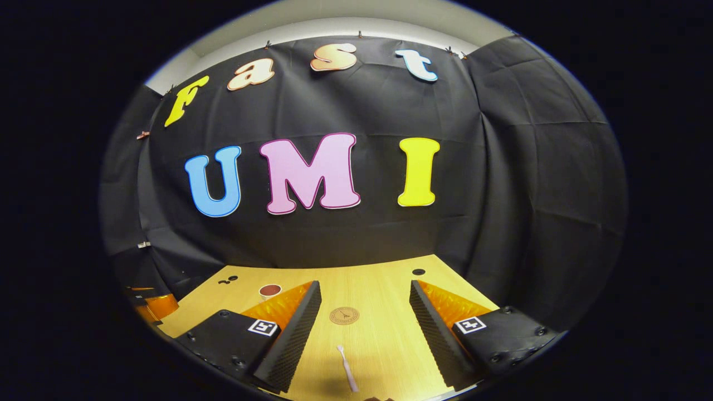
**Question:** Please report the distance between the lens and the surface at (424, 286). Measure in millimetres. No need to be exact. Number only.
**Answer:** 124

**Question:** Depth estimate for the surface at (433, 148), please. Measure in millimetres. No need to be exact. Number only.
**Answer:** 660

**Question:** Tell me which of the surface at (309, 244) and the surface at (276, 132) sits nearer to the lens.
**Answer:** surface at (276, 132)

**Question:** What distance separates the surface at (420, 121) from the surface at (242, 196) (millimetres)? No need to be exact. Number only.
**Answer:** 798

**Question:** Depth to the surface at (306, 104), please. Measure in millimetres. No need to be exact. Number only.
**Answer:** 562

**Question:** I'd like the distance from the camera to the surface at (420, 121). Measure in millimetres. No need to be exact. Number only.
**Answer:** 636

